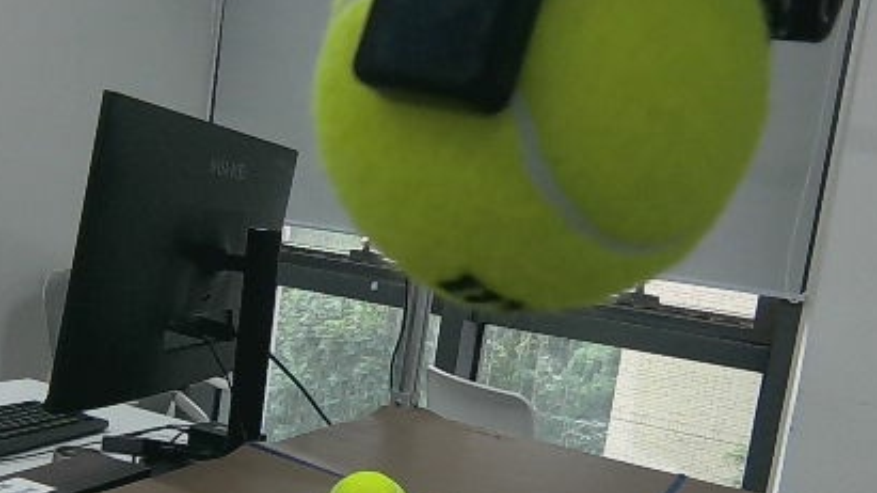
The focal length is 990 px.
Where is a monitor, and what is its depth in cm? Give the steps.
Position in the image: (169, 310)
Edges: (157, 394), (208, 122)
Apparent span = √((208 − 157)² + (394 − 122)²) = 277 px
True span ≈ 31.6 cm
Depth = focal length × true span / apparent span = 990 × 31.6 / 277 = 112.9 cm
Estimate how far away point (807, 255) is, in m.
2.275
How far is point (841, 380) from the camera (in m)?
2.283
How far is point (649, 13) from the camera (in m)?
0.129
